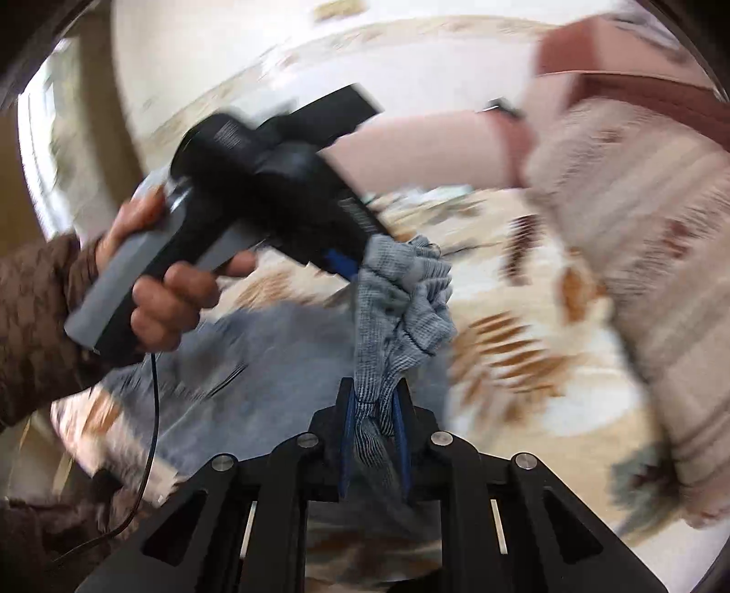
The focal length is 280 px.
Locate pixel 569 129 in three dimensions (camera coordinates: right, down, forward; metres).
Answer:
(0.393, -0.366, 0.363)

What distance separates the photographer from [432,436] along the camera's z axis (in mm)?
81

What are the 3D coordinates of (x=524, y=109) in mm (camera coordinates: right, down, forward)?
(450, -603, 573)

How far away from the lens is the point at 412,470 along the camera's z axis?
7.2 cm

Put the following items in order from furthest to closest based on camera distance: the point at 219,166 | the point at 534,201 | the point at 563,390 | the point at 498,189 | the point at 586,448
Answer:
1. the point at 498,189
2. the point at 534,201
3. the point at 563,390
4. the point at 586,448
5. the point at 219,166

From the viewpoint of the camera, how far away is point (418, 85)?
2.164ft

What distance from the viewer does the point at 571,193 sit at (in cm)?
33.2

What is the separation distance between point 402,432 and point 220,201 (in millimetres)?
122

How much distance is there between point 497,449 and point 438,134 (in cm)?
68.9

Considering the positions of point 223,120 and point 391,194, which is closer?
point 223,120

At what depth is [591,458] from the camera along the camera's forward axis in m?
0.140

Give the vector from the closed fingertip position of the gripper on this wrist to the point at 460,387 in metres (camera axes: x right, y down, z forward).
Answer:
(0.075, 0.025, 0.095)

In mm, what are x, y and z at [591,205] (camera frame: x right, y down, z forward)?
(310, -153, 285)

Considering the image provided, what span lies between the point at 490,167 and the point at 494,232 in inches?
11.32

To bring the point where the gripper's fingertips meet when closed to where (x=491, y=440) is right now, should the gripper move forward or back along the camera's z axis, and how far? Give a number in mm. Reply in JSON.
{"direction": "forward", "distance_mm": 52}

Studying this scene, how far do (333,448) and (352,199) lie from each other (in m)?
0.097

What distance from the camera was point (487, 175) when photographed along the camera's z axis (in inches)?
22.98

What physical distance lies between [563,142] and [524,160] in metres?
0.179

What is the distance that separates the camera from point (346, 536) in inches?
5.82

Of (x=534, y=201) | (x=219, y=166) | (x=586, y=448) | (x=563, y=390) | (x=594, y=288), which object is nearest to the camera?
(x=219, y=166)

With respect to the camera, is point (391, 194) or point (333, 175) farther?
point (391, 194)

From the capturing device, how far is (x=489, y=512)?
0.165 feet

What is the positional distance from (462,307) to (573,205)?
263 millimetres

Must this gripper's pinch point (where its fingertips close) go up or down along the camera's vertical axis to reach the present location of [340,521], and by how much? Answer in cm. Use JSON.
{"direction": "down", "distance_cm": 10.0}

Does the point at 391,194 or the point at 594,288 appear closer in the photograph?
the point at 594,288

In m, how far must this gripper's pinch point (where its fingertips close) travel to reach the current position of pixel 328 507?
0.096

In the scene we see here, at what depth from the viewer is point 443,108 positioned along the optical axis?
0.697 metres
